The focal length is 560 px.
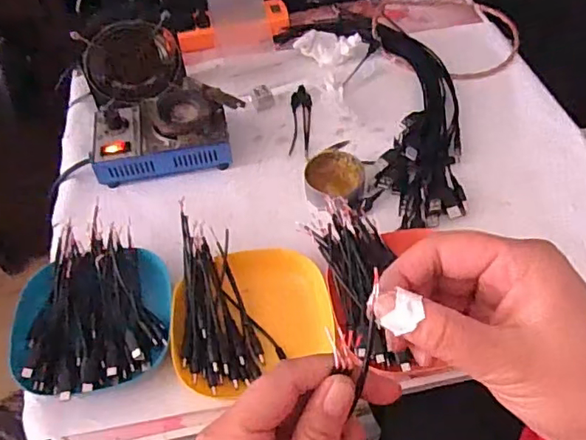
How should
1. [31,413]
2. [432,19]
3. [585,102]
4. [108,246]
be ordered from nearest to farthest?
1. [31,413]
2. [108,246]
3. [432,19]
4. [585,102]

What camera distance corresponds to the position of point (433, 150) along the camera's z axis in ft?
1.977

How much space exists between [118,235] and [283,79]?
1.036ft

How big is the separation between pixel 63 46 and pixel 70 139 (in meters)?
0.179

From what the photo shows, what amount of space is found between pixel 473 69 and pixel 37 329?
58.5 centimetres

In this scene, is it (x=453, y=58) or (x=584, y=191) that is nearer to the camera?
(x=584, y=191)

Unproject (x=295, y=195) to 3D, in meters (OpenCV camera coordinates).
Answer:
(0.003, -0.027, 0.605)

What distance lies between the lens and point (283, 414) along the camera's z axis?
24.3cm

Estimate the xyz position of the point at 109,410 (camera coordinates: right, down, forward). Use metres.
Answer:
(-0.153, 0.159, 0.464)

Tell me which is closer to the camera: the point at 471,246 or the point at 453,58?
the point at 471,246

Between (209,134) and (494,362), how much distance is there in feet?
1.527

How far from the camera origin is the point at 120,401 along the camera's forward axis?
46.7 cm

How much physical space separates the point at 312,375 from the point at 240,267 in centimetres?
27.1

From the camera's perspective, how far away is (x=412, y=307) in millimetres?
236

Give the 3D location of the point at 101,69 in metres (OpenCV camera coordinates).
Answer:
(-0.229, -0.180, 0.665)

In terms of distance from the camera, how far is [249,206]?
59.9 centimetres

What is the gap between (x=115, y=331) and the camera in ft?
1.611

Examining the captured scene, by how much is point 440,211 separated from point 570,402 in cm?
35.7

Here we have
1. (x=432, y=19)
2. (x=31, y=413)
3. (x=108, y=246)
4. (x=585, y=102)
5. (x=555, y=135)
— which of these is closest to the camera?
(x=31, y=413)

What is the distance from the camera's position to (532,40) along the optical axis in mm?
951

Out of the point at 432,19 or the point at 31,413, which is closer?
the point at 31,413

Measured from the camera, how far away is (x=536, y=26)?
93.7 centimetres

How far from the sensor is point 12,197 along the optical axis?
3.271 feet
